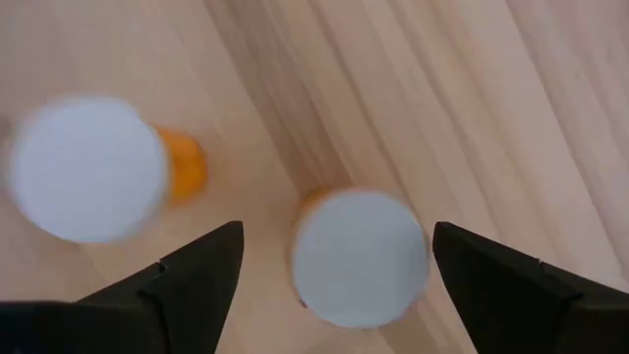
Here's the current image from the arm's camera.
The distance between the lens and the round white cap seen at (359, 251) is 106 millimetres.
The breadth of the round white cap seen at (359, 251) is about 45 millimetres.
